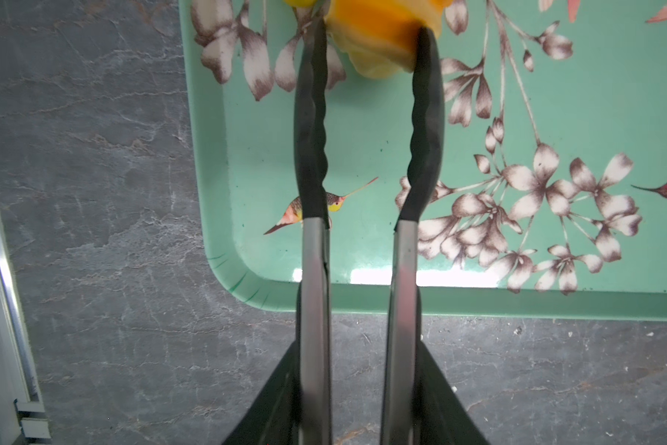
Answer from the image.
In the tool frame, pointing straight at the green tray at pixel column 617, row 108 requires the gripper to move up.
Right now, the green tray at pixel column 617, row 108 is 0.215 m from the gripper tips.
